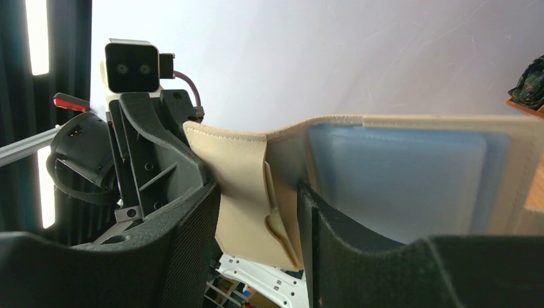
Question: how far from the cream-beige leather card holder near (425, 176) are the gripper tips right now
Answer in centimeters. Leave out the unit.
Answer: 8.1

